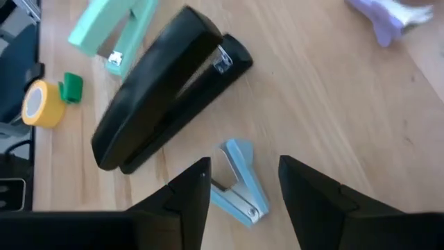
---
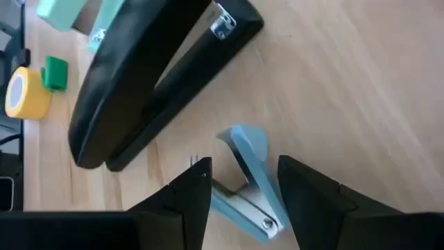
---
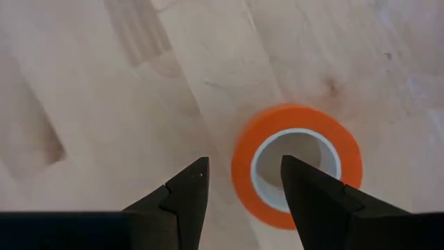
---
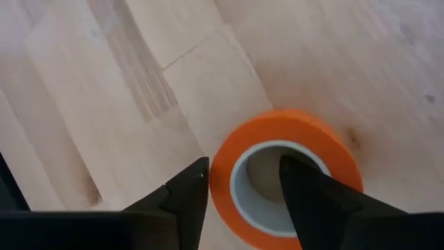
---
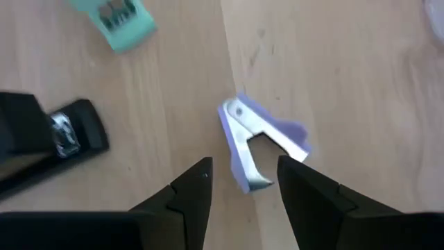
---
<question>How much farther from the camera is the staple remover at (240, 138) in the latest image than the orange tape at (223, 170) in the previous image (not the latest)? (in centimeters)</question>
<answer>4</answer>
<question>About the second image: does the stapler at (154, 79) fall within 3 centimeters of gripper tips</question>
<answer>no</answer>
